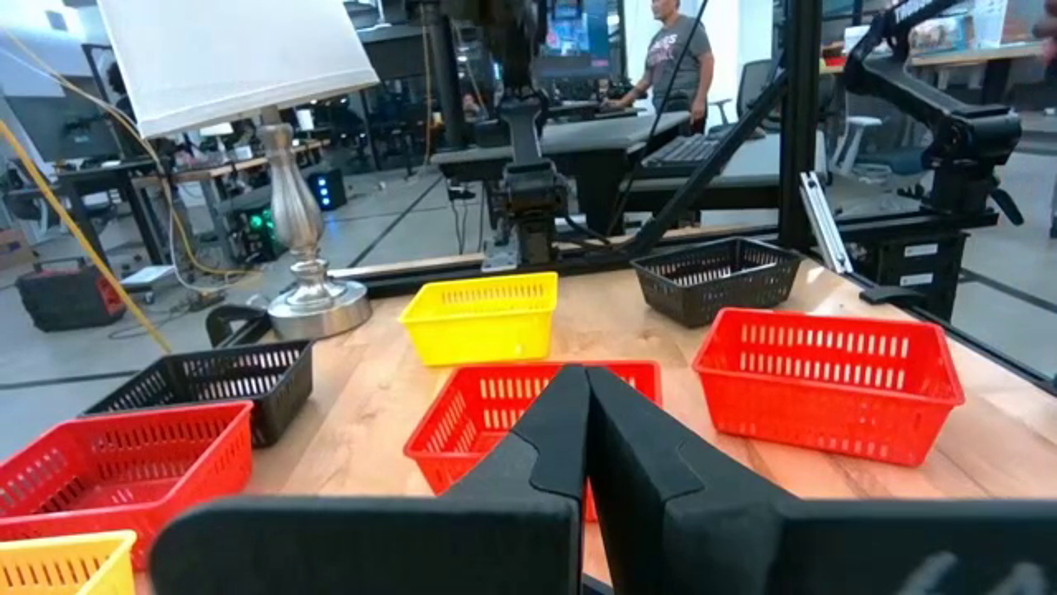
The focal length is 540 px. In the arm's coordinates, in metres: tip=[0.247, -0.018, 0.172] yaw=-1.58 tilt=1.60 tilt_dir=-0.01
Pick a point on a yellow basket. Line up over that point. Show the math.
Yellow basket: at (474, 321)
Spot straight below the gripper: below the picture
Offset right in the picture ≈ -0.082 m
Offset up in the picture ≈ 0.375 m
Picture right, in the arm's axes = (cos(yaw), sin(yaw)) = (cos(-1.58), sin(-1.58)) = (-0.009, -1.000)
Picture up, in the arm's axes = (-sin(yaw), cos(yaw)) = (1.000, -0.009)
Move = offset right × picture right + offset up × picture up = -0.082 × (-0.009, -1.000) + 0.375 × (1.000, -0.009) = (0.376, 0.079) m
Goal = tip + move = (0.247, -0.018) + (0.376, 0.079) = (0.623, 0.061) m
Distance to move = √(0.376² + 0.079²) = 0.384 m
Lined up already (within 0.02 m)? 0.384 ≥ 0.02, so no
